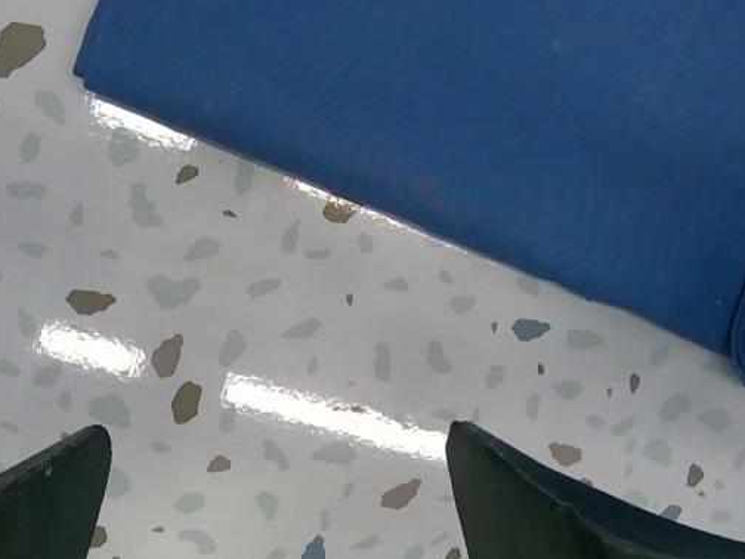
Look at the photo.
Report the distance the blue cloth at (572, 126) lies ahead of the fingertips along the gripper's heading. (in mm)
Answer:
157 millimeters
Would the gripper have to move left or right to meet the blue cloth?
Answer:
right
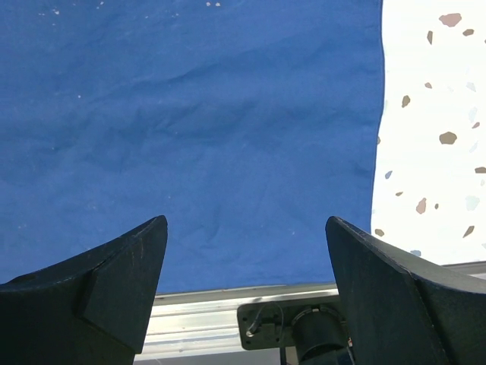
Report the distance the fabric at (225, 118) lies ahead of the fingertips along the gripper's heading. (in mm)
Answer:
159 millimeters
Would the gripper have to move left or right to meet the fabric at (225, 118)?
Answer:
left
